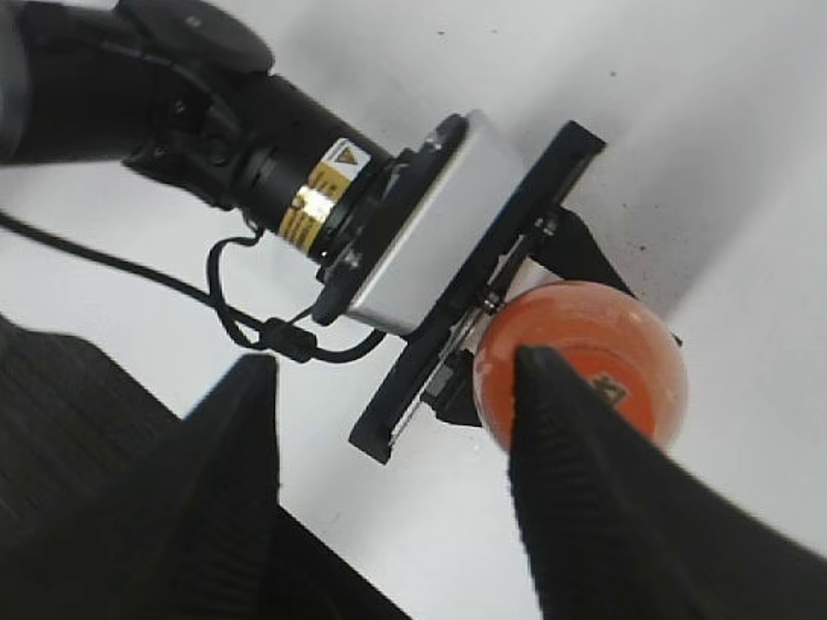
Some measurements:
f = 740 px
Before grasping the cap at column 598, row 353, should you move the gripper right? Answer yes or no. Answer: yes
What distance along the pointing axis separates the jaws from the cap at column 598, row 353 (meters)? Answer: That'd be 0.037m.
